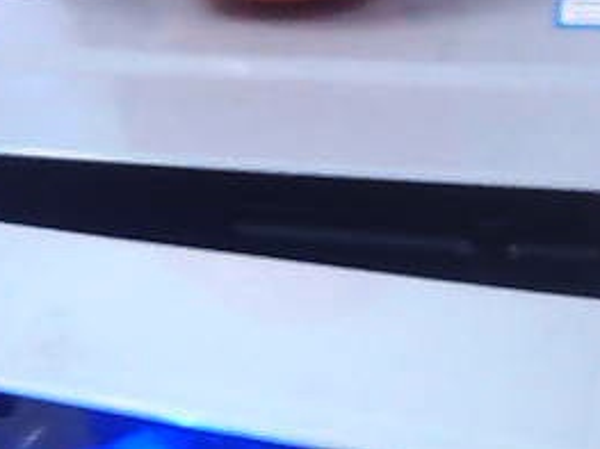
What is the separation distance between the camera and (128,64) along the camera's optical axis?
0.187 metres

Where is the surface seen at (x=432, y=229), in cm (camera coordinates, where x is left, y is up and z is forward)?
(-1.9, -0.1, 15.3)

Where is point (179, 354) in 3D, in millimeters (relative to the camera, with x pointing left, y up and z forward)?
(14, -15, 117)

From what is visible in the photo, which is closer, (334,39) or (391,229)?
(391,229)

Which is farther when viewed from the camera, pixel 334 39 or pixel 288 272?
pixel 334 39

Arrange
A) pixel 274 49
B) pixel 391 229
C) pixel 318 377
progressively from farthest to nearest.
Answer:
pixel 274 49 → pixel 391 229 → pixel 318 377

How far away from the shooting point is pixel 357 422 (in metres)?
0.106

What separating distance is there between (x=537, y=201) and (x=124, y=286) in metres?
0.058

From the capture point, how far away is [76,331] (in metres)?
0.121

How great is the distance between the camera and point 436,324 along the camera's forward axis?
121mm

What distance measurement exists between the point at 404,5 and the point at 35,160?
3.42 inches

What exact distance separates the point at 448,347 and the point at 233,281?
0.029 m

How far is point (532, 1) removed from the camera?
21.0 cm

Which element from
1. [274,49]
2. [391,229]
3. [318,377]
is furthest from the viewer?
[274,49]

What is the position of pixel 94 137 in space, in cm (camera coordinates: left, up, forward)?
(3.2, 1.3, 16.2)

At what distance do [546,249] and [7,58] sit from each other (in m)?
0.104

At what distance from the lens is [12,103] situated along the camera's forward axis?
0.174 metres

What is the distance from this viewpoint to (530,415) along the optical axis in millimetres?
107

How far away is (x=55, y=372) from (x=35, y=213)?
2.20 inches

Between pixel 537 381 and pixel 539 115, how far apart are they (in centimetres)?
6.3

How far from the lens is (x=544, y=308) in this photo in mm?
123

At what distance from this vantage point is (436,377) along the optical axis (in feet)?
0.368
